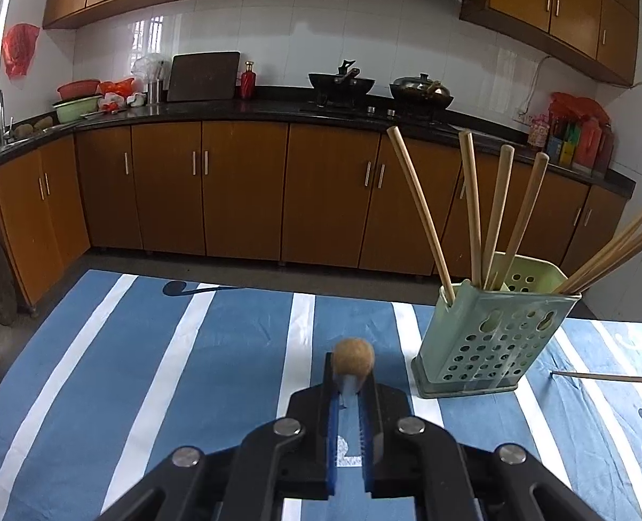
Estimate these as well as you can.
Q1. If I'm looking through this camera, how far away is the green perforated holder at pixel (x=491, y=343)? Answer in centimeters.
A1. It's about 25.8 cm away.

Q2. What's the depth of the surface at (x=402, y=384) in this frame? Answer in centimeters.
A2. Roughly 31.1 cm from the viewpoint.

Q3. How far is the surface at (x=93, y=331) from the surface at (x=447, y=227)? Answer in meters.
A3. About 1.433 m apart.

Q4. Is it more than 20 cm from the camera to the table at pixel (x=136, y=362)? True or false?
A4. true

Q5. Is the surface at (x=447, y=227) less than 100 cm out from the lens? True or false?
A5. false

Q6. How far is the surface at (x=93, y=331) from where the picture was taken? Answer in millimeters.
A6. Somewhere near 317 mm.

